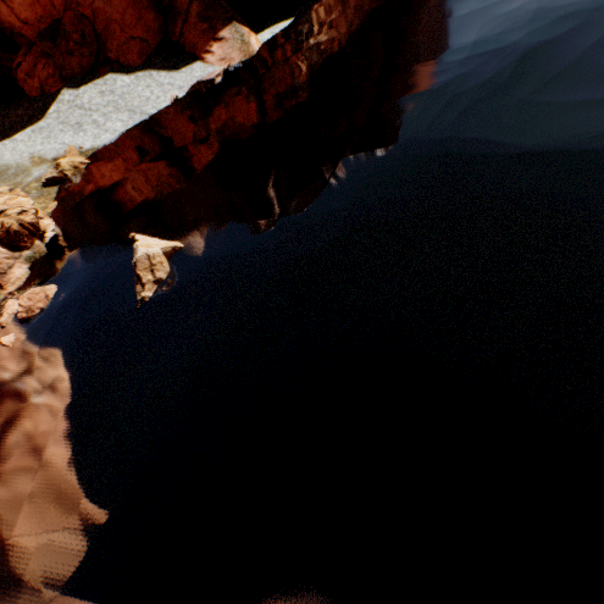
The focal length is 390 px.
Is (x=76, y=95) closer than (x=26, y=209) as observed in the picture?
No

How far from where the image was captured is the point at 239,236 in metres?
12.7

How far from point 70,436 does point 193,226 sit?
7.68 metres

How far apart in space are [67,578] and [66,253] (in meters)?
12.5

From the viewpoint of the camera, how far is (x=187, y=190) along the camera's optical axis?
16031mm

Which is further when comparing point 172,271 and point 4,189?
point 4,189

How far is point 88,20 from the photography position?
26901 millimetres

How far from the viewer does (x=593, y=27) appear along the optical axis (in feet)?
43.5

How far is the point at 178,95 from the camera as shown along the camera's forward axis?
2459 centimetres

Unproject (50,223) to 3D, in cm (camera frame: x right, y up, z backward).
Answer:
(-1185, 372, -1839)

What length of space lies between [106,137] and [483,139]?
72.7 feet

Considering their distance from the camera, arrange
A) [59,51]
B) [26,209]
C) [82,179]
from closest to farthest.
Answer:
[26,209] < [82,179] < [59,51]

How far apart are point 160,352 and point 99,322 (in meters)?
3.20

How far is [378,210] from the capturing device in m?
11.1

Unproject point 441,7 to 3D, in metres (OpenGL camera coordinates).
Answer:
(6.92, 14.66, -19.11)

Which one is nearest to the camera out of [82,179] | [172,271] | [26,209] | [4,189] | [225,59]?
[172,271]

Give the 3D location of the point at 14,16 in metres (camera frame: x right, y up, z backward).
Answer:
(-22.28, 22.14, -29.89)

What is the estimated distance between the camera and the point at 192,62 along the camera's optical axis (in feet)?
84.8

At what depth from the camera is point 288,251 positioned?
11335 millimetres

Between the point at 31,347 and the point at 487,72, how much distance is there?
1826 cm

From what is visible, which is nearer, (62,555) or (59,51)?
(62,555)

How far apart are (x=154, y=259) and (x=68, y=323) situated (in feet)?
11.9

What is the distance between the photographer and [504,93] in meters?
12.6
